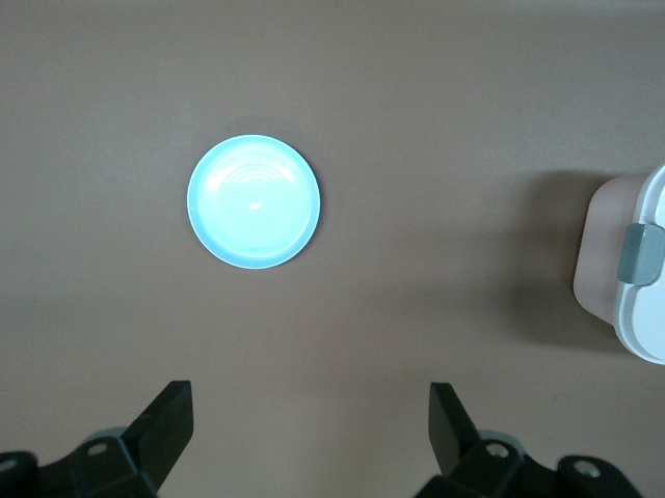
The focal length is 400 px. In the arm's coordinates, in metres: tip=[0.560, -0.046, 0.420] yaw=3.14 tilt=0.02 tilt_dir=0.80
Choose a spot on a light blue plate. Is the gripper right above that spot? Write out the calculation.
Light blue plate: pixel (253, 192)
Going straight down, the gripper lands at: (333, 266)
Offset right in the picture ≈ -0.111 m
Offset up in the picture ≈ 0.110 m
Picture right, in the arm's axes = (cos(yaw), sin(yaw)) = (cos(3.14), sin(3.14)) = (-1.000, 0.002)
Picture up, in the arm's axes = (-sin(yaw), cos(yaw)) = (-0.002, -1.000)
Move = offset right * picture right + offset up * picture up = -0.111 * (-1.000, 0.002) + 0.110 * (-0.002, -1.000) = (0.111, -0.110) m
Target = tip + move = (0.560, -0.046) + (0.111, -0.110) = (0.671, -0.156) m
Length of the move = sqrt(0.111^2 + (-0.110)^2) = 0.156 m
Lined up (within 0.02 m)? 0.156 >= 0.02, so no
